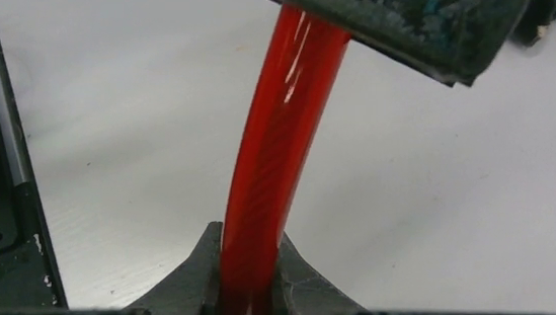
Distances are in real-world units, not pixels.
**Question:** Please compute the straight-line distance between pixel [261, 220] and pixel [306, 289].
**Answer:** Around 1.7 cm.

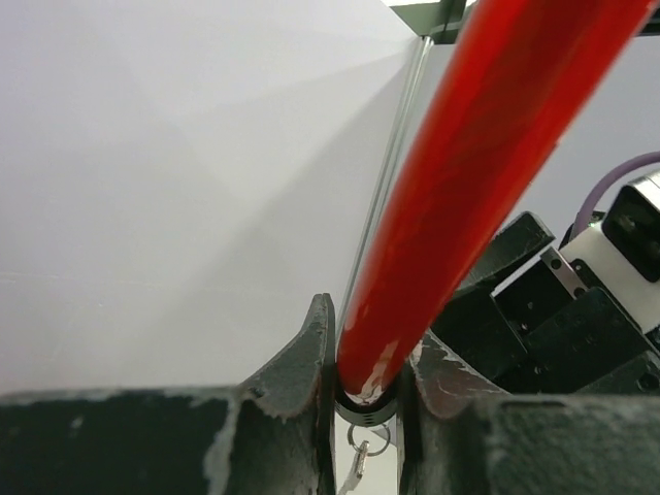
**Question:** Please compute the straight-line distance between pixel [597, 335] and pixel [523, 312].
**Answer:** Around 4.3 cm.

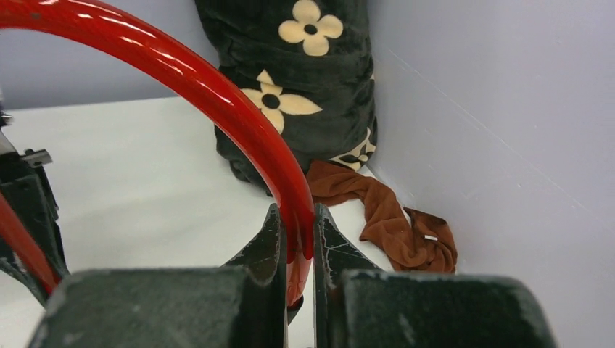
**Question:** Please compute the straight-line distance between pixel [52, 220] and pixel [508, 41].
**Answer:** Around 63.7 cm.

